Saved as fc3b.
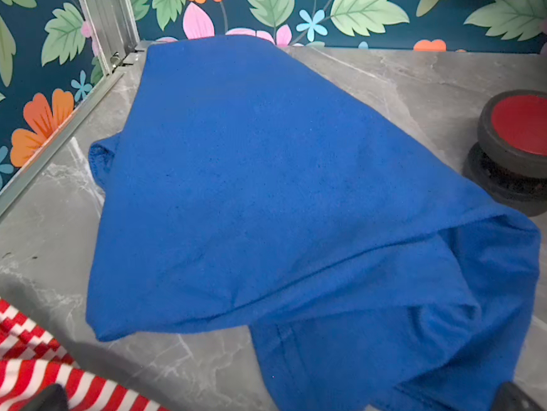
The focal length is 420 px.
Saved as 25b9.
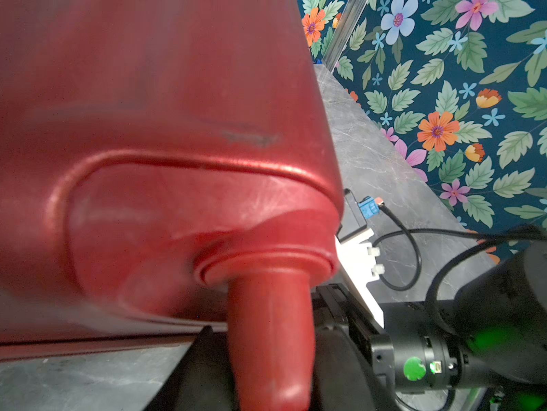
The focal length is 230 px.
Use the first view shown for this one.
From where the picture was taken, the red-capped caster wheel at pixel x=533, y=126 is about nine inches away.
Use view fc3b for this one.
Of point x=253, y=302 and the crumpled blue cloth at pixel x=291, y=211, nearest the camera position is point x=253, y=302.
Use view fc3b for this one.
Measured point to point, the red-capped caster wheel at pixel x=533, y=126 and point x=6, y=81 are sixteen inches apart.
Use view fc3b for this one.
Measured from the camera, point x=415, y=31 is sixteen inches away.
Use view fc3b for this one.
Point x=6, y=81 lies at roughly fourteen inches from the camera.
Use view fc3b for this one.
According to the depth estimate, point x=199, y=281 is eight inches from the camera.
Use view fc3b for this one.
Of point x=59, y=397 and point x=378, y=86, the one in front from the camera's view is point x=59, y=397.
